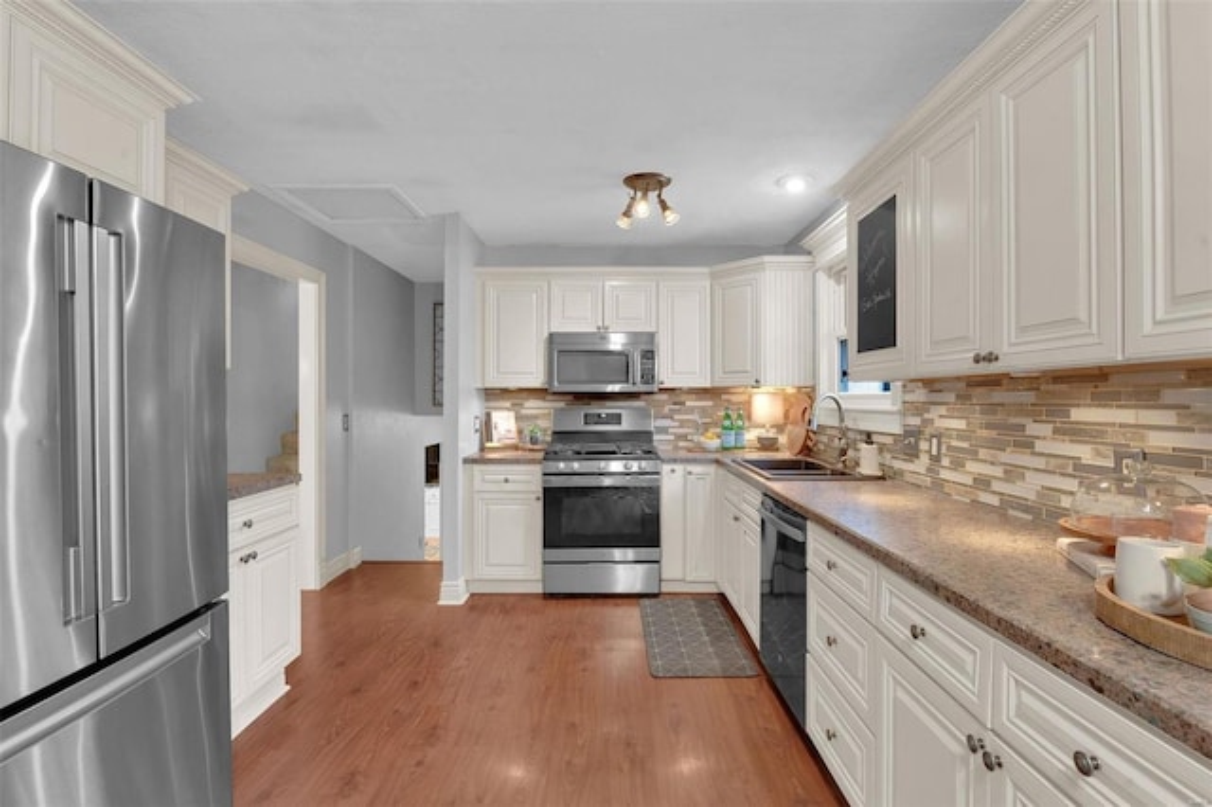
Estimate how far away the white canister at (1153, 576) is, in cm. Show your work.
Opposite edges: (1148, 538), (1148, 612)
Real span ≈ 12.1 cm
Span in the image = 612 − 538 = 74 px
Focal length ≈ 600 px
Depth = focal length × real span / span in the image = 600 × 12.1 / 74 = 98.1 cm
